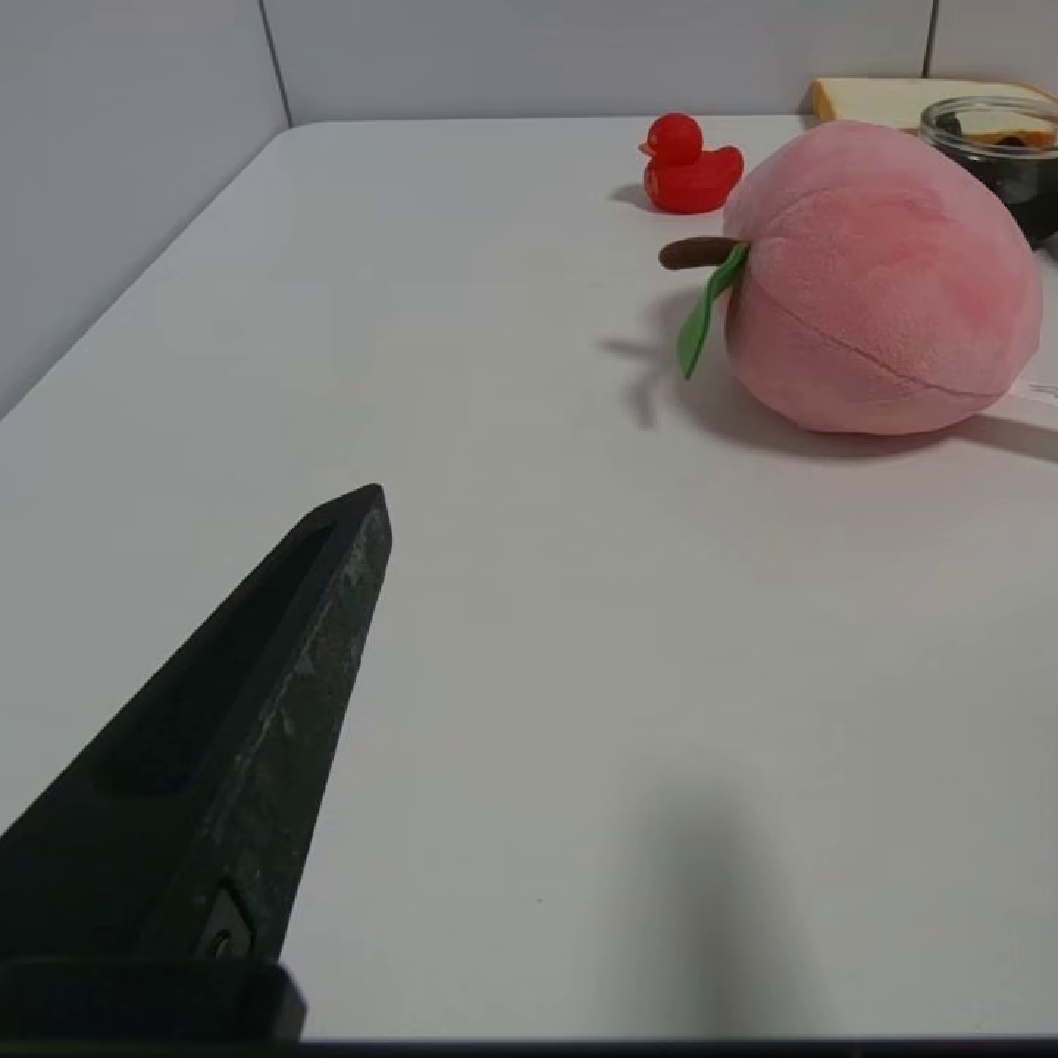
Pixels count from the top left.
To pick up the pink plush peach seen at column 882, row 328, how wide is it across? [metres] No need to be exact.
0.10 metres
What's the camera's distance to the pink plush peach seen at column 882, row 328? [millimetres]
281 millimetres
